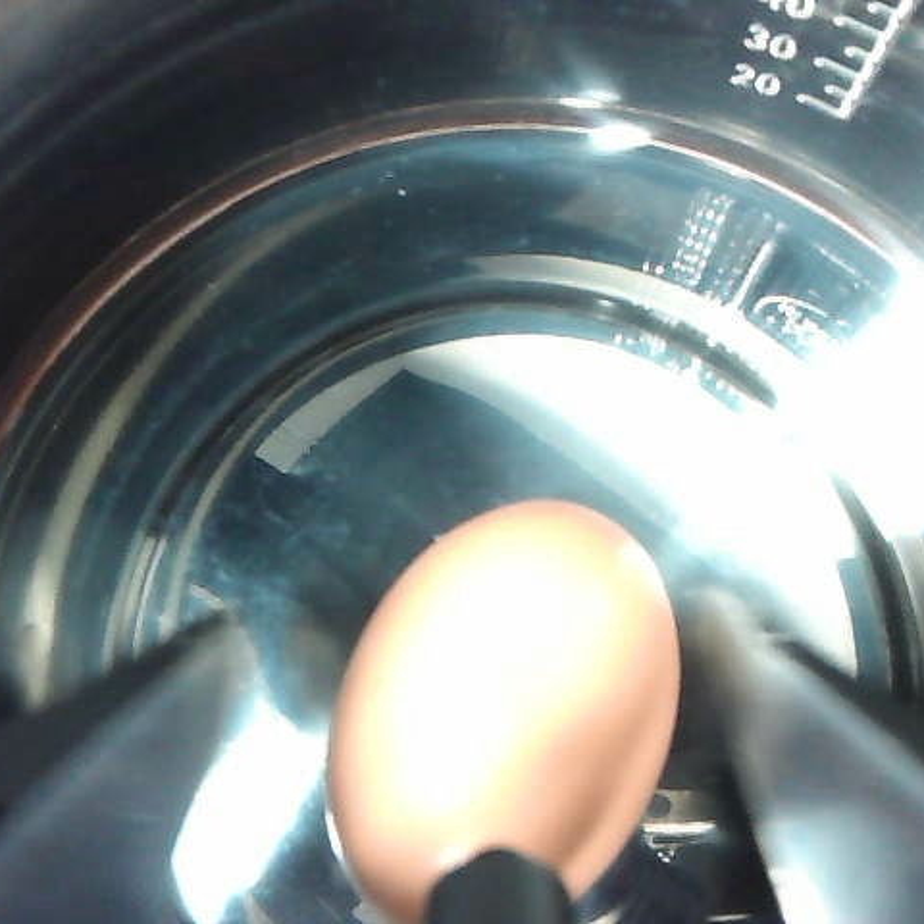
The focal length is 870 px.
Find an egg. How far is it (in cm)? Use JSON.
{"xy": [505, 717], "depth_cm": 10.1}
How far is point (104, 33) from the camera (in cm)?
10.6
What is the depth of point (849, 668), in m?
0.153
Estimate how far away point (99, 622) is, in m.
0.155
